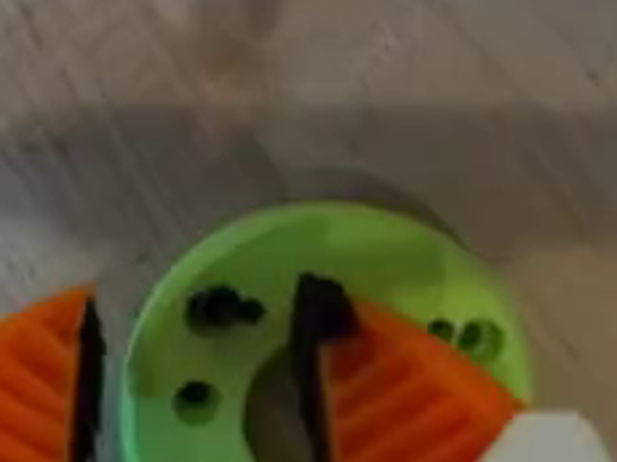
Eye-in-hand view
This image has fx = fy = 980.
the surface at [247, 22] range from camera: 22.4 cm
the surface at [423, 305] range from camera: 21.9 cm
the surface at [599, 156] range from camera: 24.0 cm
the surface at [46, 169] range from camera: 21.6 cm
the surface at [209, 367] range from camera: 20.0 cm
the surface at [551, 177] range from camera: 23.8 cm
